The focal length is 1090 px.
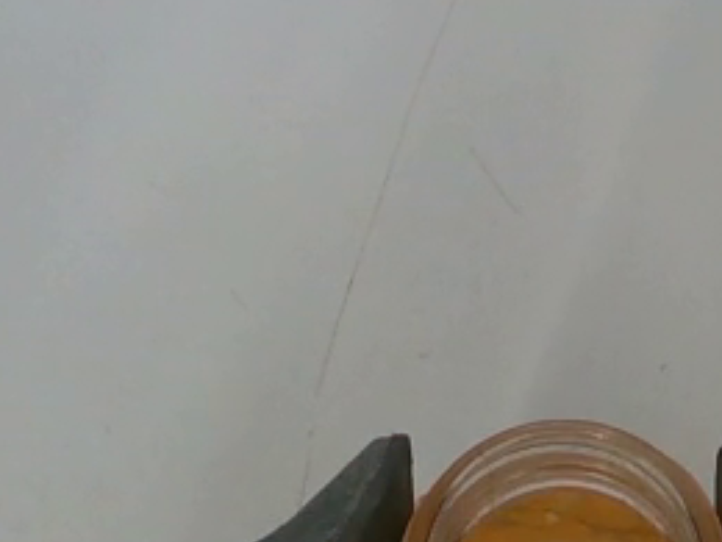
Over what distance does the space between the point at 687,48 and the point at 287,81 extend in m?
0.11

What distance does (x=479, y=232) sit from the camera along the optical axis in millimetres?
280

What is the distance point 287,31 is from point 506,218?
9.4cm

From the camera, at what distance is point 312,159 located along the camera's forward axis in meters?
0.30

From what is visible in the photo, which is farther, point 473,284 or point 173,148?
point 173,148

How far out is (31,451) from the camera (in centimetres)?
27.6

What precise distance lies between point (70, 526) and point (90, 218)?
0.284 ft

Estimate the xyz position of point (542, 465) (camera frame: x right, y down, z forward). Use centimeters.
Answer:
(2.3, 2.5, 13.8)

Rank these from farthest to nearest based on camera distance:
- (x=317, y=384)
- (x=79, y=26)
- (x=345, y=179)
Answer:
(x=79, y=26) → (x=345, y=179) → (x=317, y=384)

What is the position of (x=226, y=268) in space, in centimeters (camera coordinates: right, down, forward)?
(-3.3, 0.0, 29.1)

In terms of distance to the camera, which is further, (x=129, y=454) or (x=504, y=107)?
(x=504, y=107)

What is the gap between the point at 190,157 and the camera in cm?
31.4

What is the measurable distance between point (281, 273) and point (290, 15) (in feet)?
0.29

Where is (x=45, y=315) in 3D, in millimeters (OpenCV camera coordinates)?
(-78, 12, 296)

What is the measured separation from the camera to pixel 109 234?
1.003ft

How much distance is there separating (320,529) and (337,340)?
0.16 metres

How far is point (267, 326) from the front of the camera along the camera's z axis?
27.9cm

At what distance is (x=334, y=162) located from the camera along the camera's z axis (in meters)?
0.30

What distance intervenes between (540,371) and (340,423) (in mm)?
49

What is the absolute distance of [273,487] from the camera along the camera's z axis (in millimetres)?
256

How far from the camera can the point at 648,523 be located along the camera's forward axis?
0.14 m

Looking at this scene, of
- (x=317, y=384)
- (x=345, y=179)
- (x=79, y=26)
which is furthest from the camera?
(x=79, y=26)

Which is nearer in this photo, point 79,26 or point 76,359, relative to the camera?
point 76,359
